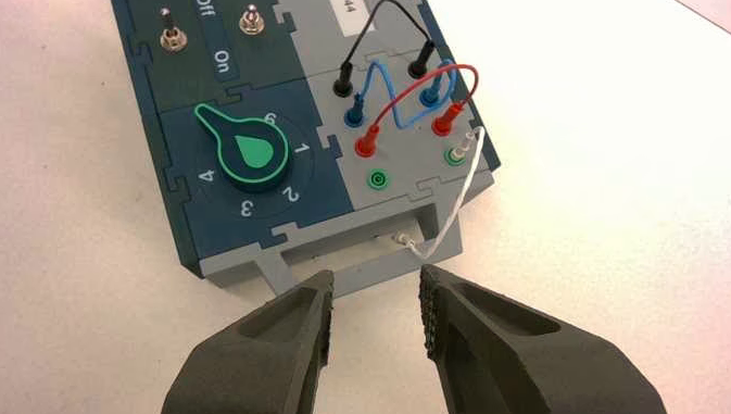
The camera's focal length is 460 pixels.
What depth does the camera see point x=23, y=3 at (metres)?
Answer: roughly 0.384 metres
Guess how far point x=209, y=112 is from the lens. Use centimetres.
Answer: roughly 27.5 centimetres
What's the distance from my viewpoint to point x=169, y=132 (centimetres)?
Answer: roughly 28.8 centimetres
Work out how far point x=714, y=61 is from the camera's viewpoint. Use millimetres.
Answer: roughly 495 millimetres
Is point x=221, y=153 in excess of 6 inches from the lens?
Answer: yes
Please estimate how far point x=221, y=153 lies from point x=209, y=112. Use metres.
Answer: roughly 0.028 metres
